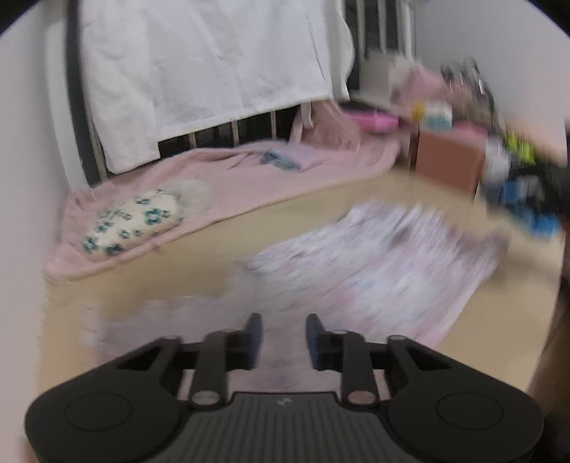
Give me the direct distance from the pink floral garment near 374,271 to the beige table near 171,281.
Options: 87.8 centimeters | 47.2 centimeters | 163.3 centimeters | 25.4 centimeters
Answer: 25.4 centimeters
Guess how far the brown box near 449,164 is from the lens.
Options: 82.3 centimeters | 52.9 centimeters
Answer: 52.9 centimeters
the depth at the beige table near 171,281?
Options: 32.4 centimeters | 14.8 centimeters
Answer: 32.4 centimeters
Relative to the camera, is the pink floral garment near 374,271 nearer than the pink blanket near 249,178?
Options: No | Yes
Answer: Yes
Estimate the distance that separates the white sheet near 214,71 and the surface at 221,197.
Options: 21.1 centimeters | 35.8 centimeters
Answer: 35.8 centimeters
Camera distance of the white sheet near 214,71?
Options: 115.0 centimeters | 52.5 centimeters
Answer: 52.5 centimeters
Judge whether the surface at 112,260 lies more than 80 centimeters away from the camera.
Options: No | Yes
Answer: No
